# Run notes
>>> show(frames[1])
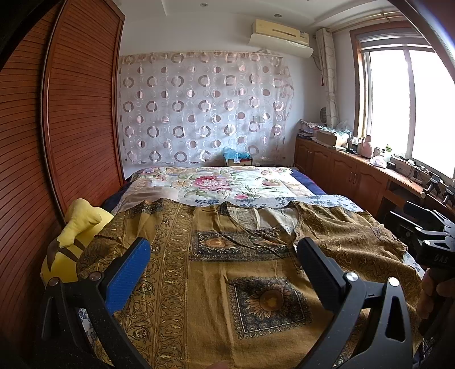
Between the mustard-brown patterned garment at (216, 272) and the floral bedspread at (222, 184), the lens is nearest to the mustard-brown patterned garment.
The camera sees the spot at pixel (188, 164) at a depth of 2.15 meters.
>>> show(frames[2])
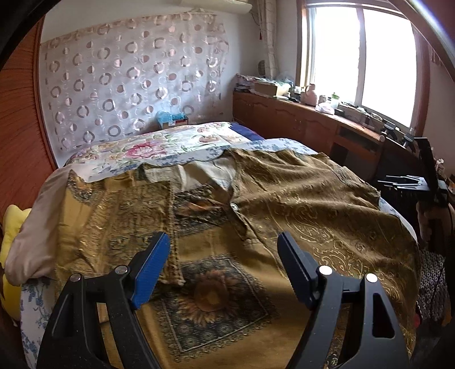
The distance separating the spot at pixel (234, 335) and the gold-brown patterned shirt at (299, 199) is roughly 0.20 meters.
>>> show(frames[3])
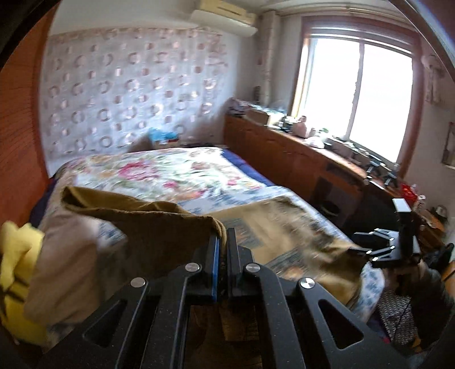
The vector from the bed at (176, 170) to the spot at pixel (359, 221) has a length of 1.22 meters.
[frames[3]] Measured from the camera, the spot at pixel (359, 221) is 0.80 meters away.
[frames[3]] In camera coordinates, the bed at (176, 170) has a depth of 1.16 meters.
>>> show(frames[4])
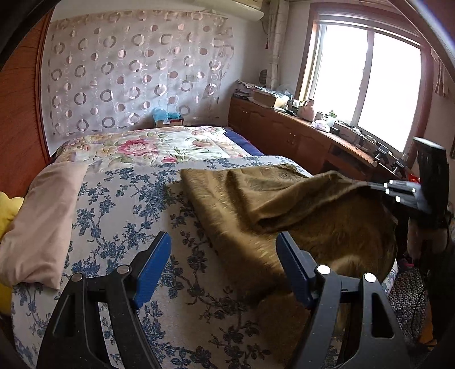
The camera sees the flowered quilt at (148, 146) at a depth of 1.05 meters.
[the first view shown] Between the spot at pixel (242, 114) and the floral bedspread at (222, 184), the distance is 1.21 meters.
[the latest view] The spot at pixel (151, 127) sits 1.84 meters from the camera.
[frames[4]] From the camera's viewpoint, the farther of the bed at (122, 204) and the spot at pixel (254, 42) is the spot at pixel (254, 42).
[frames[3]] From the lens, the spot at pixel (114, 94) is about 1.39 meters away.
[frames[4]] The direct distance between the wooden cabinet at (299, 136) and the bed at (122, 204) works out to 1.56 meters.
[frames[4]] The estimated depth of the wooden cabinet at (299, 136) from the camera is 1.44 meters.
